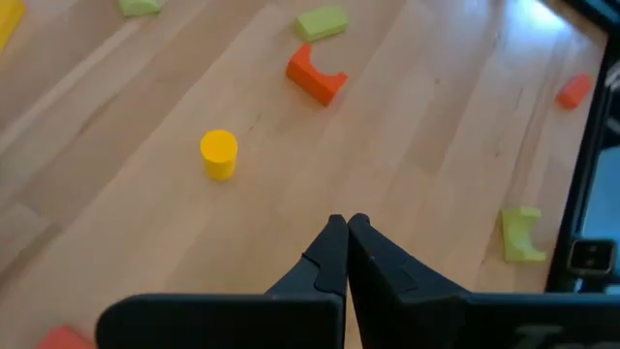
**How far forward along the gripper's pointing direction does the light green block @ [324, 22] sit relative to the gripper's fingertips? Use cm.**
31.8 cm

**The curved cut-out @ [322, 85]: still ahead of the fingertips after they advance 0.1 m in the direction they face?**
yes

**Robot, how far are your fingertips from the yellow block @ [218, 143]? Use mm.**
176 mm

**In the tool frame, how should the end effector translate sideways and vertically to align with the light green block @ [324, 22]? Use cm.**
right: 0.2 cm; up: 10.2 cm

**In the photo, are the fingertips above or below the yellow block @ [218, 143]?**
below

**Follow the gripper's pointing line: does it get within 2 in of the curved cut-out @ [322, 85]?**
yes

